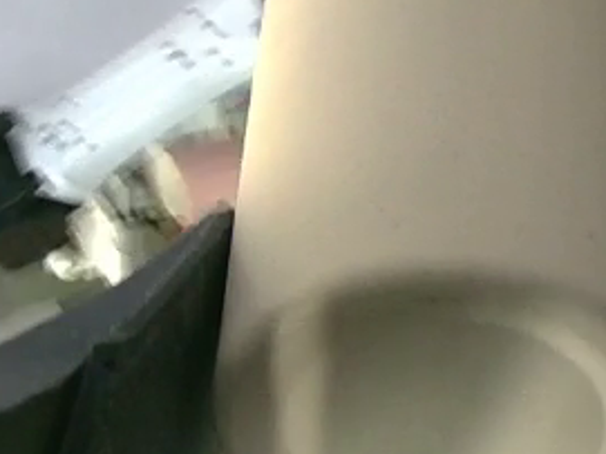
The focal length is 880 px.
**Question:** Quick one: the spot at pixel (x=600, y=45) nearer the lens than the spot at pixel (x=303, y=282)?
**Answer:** Nope.

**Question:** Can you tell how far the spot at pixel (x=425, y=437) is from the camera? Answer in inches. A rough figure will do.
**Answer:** 5in.

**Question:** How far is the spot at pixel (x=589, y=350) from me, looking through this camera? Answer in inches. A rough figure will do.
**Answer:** 4in.

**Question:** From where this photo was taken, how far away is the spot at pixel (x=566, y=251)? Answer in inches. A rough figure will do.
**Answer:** 4in.

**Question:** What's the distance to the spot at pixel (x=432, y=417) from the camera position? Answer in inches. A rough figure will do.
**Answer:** 5in.

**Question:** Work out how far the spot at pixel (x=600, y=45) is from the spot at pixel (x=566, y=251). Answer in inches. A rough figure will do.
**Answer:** 2in.

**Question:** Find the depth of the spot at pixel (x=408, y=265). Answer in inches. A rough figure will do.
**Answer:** 4in.

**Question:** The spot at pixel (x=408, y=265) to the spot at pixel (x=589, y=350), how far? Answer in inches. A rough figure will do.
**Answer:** 1in.

